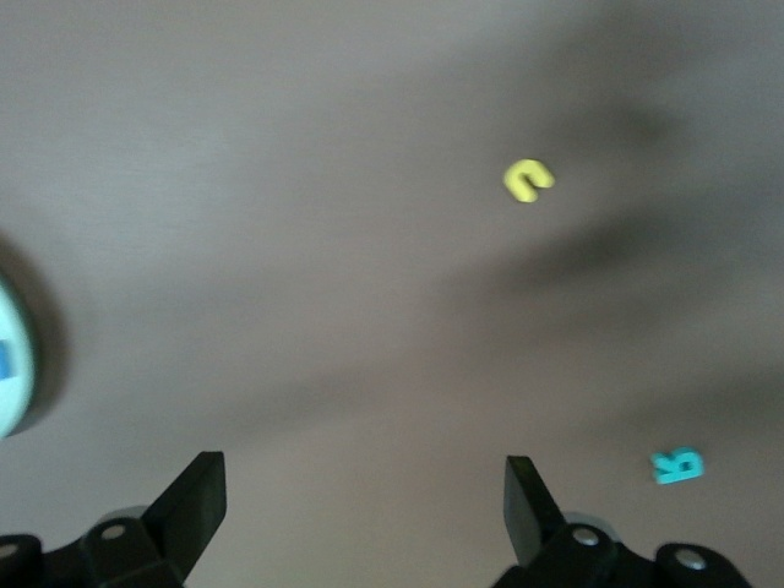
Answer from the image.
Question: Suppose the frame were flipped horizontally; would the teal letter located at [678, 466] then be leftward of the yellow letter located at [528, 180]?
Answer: yes

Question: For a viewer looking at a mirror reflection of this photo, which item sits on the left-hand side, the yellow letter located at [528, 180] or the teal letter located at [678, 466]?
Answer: the teal letter

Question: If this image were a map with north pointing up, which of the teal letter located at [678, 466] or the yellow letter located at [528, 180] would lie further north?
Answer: the yellow letter

